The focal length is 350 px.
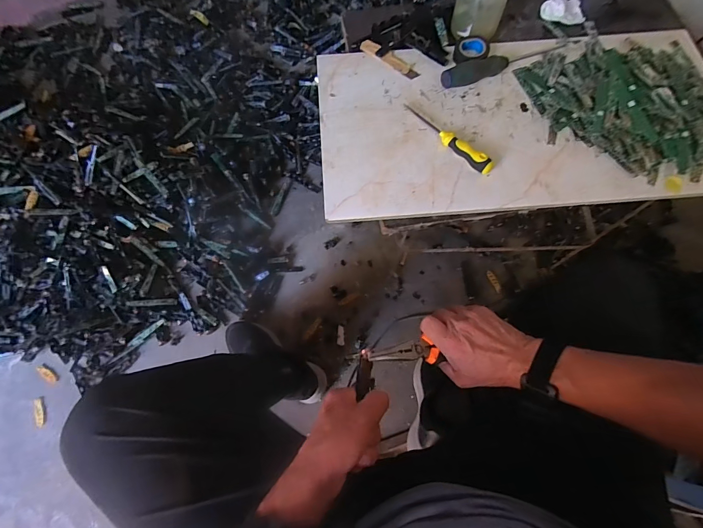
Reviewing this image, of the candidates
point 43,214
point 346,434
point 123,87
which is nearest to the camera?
point 346,434

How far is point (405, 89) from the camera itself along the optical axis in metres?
0.525

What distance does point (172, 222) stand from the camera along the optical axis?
0.875 m

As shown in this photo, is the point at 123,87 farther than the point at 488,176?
Yes

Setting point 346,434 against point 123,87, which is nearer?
point 346,434

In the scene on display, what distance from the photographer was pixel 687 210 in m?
0.841

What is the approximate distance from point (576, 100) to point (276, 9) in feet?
3.394

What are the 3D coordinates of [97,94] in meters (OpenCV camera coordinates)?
(-0.733, -0.489, 1.022)

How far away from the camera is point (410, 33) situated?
1.821ft

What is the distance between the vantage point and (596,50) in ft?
1.742

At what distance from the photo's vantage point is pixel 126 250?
2.703 feet

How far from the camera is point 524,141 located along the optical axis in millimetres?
497

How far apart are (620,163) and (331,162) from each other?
391 mm

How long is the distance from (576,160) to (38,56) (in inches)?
56.21

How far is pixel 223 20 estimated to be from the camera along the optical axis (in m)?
1.108

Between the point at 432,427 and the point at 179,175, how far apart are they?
777 millimetres

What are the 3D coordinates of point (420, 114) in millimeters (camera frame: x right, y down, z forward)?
(99, -215, 510)

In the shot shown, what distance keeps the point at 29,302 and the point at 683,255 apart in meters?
1.545

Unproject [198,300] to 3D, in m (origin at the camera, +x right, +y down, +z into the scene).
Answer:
(-0.366, 0.088, 0.846)

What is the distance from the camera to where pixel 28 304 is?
79.5 centimetres

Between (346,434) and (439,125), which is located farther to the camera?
(439,125)

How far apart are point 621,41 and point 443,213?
405 millimetres

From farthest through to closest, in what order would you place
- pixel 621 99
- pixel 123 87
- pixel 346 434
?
pixel 123 87, pixel 621 99, pixel 346 434
